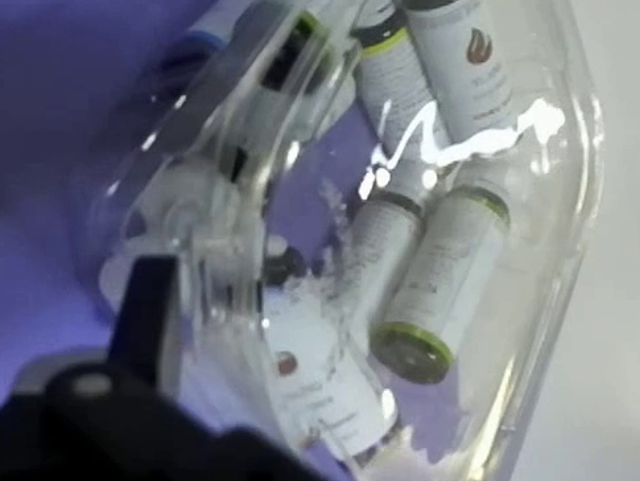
Tell me how far into the scene the spot at (x=279, y=387) sits, measured from the camera. -> Maybe 261 millimetres.
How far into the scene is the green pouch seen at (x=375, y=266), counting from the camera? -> I can't see the green pouch here.
At which pixel can you see the tub, and how far away, in millimetres? -> (x=544, y=238), 328 millimetres
